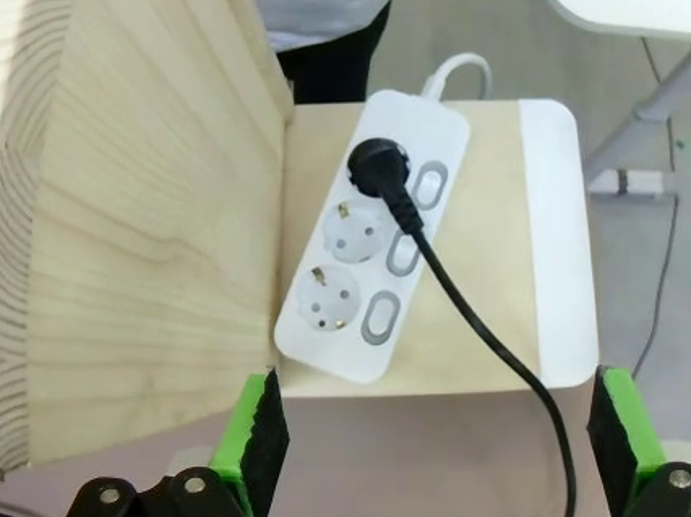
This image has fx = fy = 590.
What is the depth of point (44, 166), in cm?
10.8
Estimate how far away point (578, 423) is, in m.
0.414
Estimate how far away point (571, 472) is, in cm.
39.1
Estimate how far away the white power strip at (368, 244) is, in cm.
36.2
